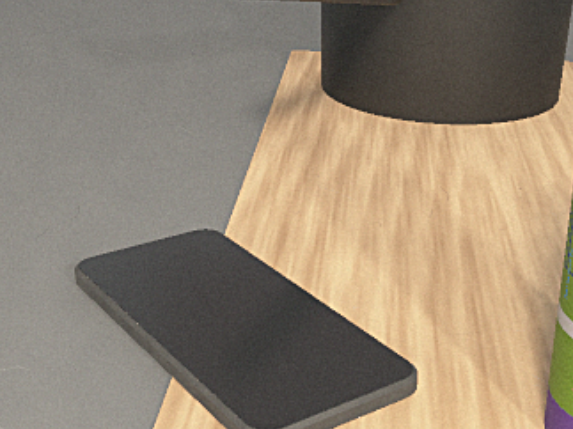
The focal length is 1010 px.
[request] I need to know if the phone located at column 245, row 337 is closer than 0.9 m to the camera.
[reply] Yes
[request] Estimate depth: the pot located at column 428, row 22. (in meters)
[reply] 0.603
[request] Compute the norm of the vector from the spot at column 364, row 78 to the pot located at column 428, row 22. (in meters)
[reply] 0.059
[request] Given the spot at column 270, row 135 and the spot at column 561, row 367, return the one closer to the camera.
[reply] spot at column 561, row 367
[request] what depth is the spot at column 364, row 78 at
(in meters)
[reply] 0.639
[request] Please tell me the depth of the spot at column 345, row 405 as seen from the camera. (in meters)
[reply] 0.335
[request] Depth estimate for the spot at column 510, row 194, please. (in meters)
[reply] 0.525
